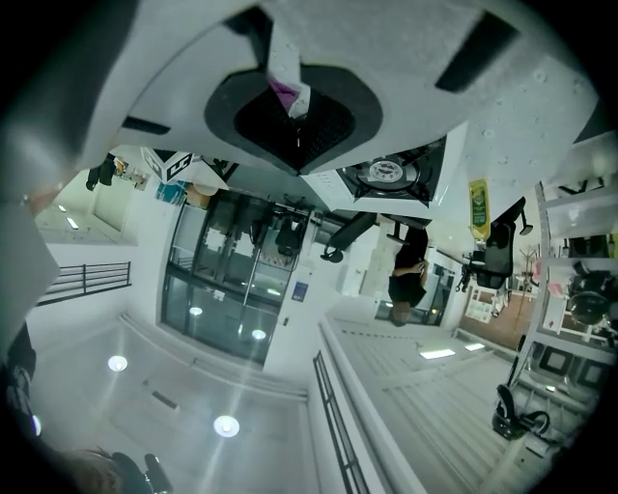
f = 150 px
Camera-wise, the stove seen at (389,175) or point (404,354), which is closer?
The stove seen at (389,175).
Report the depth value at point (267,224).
11.3 feet.
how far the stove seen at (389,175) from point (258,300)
12.4 feet.
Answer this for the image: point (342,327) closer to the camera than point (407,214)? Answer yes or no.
No.
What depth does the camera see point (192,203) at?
10.0 feet.
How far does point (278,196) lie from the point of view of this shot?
10.0 feet.
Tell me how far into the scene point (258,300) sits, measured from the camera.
11.4 feet.
